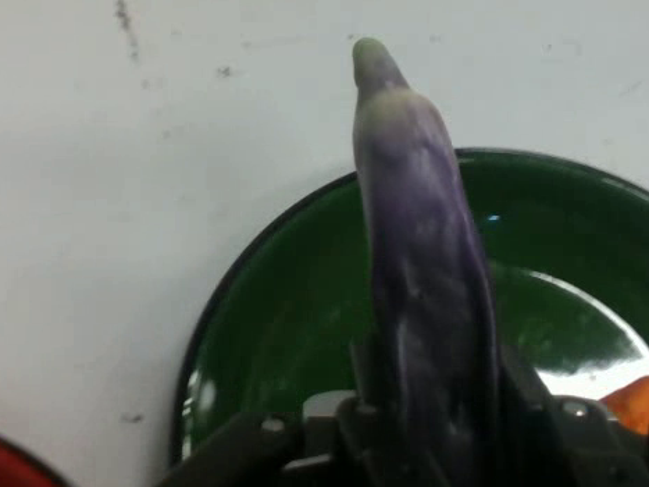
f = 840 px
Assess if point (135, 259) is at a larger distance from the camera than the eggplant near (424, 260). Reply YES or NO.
YES.

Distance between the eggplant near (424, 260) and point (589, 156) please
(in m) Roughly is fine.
About 0.23 meters.

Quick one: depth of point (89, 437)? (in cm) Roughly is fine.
About 31 centimeters.

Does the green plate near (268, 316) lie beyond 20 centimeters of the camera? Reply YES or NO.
YES.

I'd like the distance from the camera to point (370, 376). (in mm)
About 152 millimeters.

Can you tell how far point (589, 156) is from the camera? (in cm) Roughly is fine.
About 36 centimeters.

